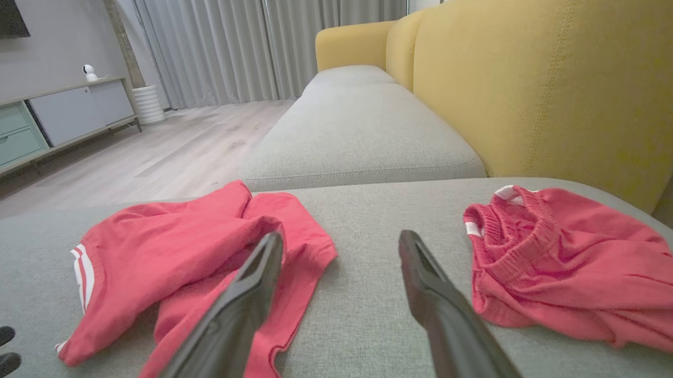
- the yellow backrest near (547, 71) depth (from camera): 465 mm
